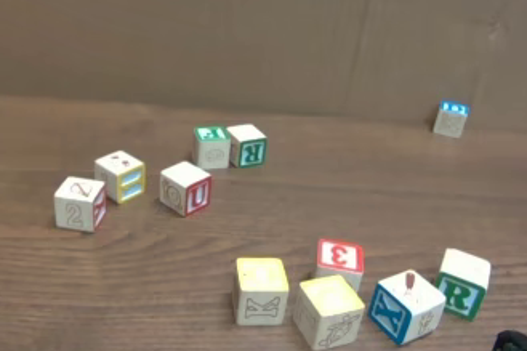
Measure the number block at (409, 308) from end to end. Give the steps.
Actual span: about 4.5 cm
Endpoints: (381, 280), (432, 331)
Span in the image = sqrt((432 - 381)^2 + (331 - 280)^2) = 72 px
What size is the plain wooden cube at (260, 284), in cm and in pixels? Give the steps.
Actual span: about 4.1 cm
Endpoints: (260, 258), (260, 324)
Span in the image = 324 - 258 = 66 px
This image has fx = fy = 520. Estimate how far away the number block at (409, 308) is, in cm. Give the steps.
Distance = focal length * actual span / span in the image = 520 * 4.5 / 72 = 32.5 cm
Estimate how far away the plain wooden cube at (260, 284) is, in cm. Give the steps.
Distance = focal length * actual span / span in the image = 520 * 4.1 / 66 = 32.3 cm
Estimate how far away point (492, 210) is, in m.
0.467
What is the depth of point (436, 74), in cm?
60.0
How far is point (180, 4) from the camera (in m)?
0.583
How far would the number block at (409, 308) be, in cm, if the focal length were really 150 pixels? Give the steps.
Distance = focal length * actual span / span in the image = 150 * 4.5 / 72 = 9.4 cm
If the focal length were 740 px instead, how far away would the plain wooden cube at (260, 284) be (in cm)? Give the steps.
Distance = focal length * actual span / span in the image = 740 * 4.1 / 66 = 46.0 cm
